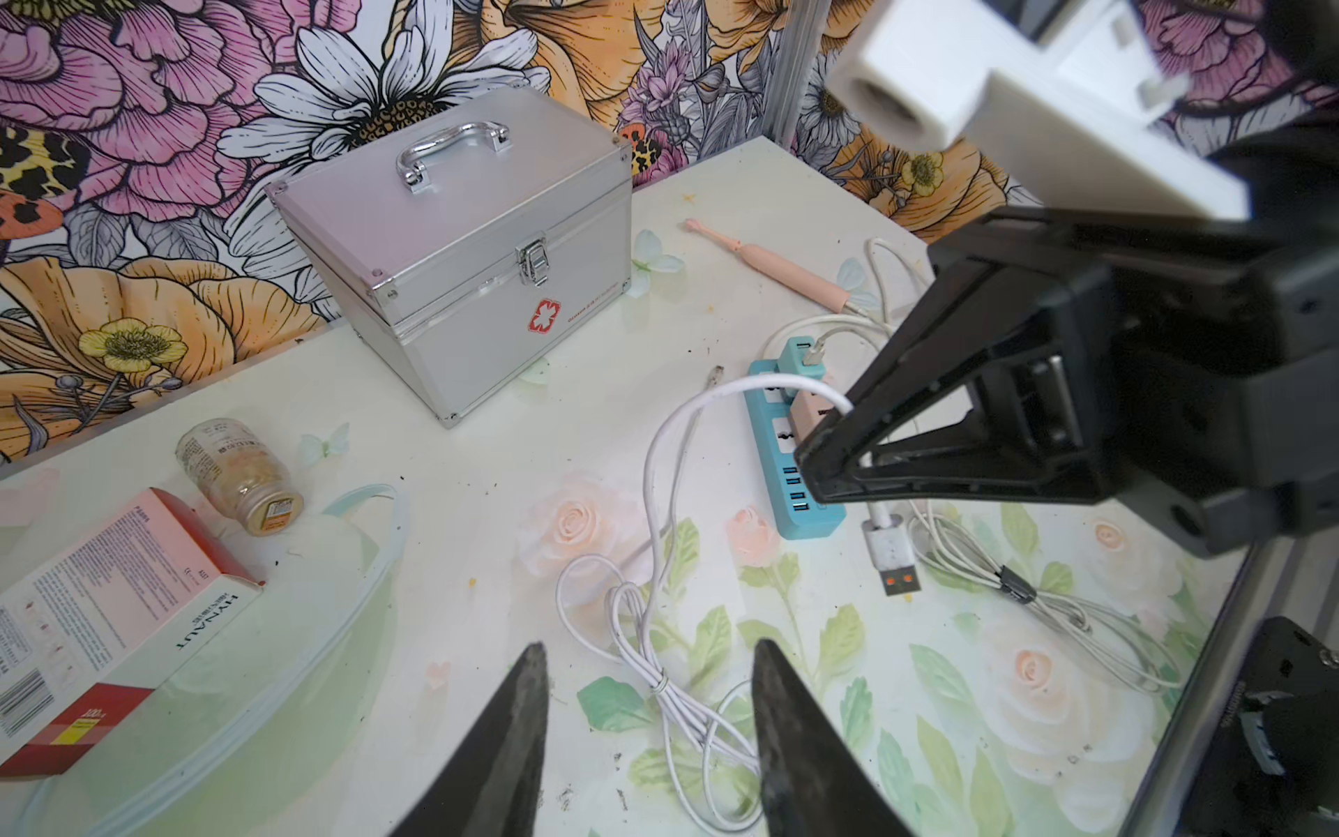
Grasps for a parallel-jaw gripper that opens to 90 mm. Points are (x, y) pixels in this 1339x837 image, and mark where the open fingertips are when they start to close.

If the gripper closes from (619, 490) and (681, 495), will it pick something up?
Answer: Yes

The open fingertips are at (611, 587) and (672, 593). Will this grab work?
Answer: No

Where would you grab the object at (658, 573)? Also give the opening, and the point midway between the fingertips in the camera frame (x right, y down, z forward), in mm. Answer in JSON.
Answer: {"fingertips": [[621, 511], [678, 508]], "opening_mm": 43, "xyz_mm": [-4, 74, 356]}

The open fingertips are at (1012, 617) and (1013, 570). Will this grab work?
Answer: Yes

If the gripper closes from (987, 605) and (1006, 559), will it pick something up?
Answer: Yes

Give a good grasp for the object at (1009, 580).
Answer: [[1017, 619], [1029, 576]]

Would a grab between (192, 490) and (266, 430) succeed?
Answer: Yes

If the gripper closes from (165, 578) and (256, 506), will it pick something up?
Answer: No

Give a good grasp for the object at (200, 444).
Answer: [[209, 517], [292, 455]]

